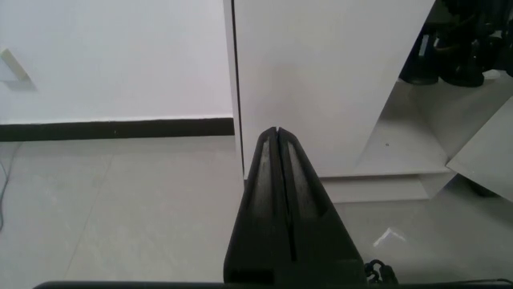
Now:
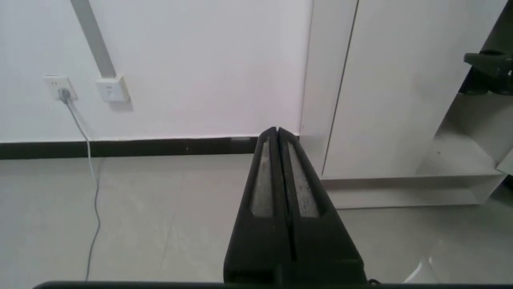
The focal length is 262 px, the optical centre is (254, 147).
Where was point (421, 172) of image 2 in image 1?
[361, 169]
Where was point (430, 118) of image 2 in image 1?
[363, 114]
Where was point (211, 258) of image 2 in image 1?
[122, 263]
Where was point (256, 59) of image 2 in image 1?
[169, 30]
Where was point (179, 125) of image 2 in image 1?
[96, 108]
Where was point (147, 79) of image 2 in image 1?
[39, 54]
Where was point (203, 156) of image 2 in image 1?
[133, 140]
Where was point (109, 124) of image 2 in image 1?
[12, 106]
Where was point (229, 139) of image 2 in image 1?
[162, 121]
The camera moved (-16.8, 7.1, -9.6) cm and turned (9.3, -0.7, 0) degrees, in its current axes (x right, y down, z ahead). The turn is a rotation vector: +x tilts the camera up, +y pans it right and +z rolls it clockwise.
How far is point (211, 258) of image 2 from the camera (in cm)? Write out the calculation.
In image 1: (122, 263)
Lens distortion: small
Without the rotation = (122, 263) rotated by (-9.3, 0.7, 0) degrees = (114, 317)
Shift in x = 114 − 211 = -97 px
Pixels from centre = 114 − 254 = -140 px
Depth = (focal length × move right − pixels from centre × move ahead) ÷ shift = (262 × (-16.8) − (-140) × (-9.6)) ÷ (-97) = (-4401.6 − 1344) ÷ (-97) = -5745.6 ÷ (-97) = 59.2 cm
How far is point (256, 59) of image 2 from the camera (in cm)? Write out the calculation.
In image 1: (169, 30)
Lens distortion: small
Without the rotation = (169, 30) rotated by (-9.3, 0.7, 0) degrees = (177, 78)
Shift in x = 177 − 256 = -79 px
Pixels from centre = 177 − 254 = -77 px
Depth = (focal length × move right − pixels from centre × move ahead) ÷ shift = (262 × (-16.8) − (-77) × (-9.6)) ÷ (-79) = (-4401.6 − 739.2) ÷ (-79) = -5140.8 ÷ (-79) = 65.1 cm
